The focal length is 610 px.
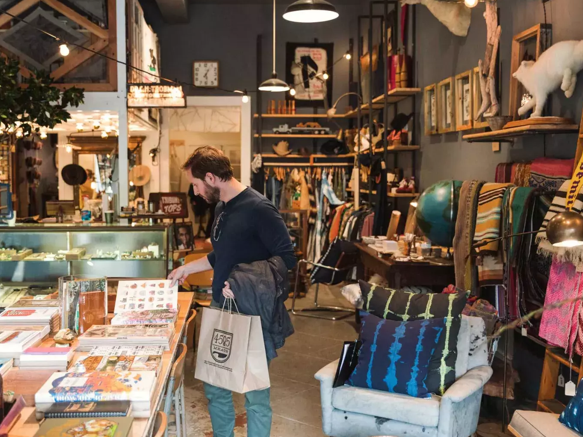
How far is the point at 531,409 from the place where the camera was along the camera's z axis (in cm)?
417

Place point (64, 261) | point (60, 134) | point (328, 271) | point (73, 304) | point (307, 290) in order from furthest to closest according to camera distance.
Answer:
1. point (60, 134)
2. point (307, 290)
3. point (328, 271)
4. point (64, 261)
5. point (73, 304)

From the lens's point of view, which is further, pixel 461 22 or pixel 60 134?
pixel 60 134

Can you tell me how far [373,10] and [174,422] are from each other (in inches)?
277

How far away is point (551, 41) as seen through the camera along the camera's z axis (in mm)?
4139

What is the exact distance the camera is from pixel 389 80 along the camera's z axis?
717 centimetres

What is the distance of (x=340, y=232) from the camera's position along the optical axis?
24.9 ft

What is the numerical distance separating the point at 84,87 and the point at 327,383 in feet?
15.4

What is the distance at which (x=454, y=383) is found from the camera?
121 inches

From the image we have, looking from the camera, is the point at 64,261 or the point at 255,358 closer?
the point at 255,358

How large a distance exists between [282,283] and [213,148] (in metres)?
0.75

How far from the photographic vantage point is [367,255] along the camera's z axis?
5.86 m

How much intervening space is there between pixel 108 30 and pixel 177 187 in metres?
6.01

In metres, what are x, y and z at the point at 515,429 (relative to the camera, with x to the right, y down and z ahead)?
(1.03, 0.97, 2.86)

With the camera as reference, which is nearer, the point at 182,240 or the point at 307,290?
the point at 182,240

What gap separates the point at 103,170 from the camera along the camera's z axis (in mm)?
6611

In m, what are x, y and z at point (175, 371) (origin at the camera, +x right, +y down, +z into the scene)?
(-0.47, 0.62, 2.41)

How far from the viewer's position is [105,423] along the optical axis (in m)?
1.67

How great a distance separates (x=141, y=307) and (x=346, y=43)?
25.3 feet

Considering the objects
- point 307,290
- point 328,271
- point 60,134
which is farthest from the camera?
point 60,134

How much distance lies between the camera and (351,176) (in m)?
9.44

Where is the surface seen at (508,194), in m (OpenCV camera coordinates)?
(1.35, -0.15, 3.89)

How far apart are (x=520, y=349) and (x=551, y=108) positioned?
1722 millimetres
